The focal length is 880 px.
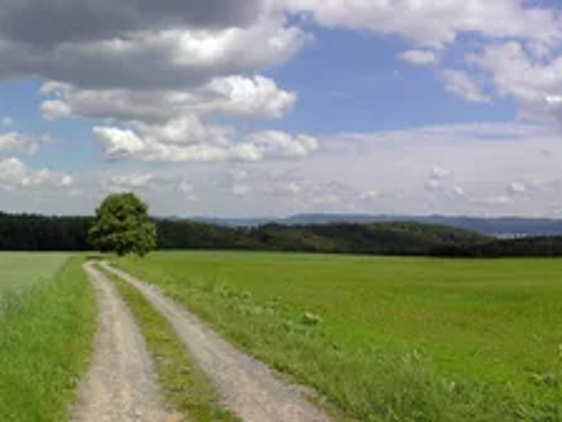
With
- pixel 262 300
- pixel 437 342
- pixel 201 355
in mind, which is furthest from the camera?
pixel 262 300

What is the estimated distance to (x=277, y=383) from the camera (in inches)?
599

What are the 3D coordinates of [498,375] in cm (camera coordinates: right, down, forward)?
(409, 312, 1712)

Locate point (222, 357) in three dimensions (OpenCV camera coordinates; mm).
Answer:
(-1235, 3042, 18272)

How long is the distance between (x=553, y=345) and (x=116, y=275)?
40.9 m

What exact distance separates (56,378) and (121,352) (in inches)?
164

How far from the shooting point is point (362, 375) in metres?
15.0

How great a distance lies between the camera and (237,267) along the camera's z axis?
256 ft

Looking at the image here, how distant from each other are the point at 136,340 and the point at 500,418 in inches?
414

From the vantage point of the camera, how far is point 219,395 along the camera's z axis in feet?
45.8

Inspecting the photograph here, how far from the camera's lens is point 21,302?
28.3 meters

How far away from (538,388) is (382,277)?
46.8 m

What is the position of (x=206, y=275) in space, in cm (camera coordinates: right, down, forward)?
(-525, 450, 6190)

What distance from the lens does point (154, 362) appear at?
17326mm

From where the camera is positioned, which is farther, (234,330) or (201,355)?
(234,330)

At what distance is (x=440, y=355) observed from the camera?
19.8 meters

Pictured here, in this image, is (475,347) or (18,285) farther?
(18,285)

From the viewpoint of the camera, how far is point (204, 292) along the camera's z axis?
1571 inches

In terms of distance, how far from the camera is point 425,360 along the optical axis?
1834 cm

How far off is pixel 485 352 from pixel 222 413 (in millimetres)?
9866

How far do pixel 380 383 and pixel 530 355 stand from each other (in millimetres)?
7764

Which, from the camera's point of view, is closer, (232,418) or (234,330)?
(232,418)

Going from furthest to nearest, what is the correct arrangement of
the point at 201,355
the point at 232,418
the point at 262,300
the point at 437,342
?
the point at 262,300, the point at 437,342, the point at 201,355, the point at 232,418
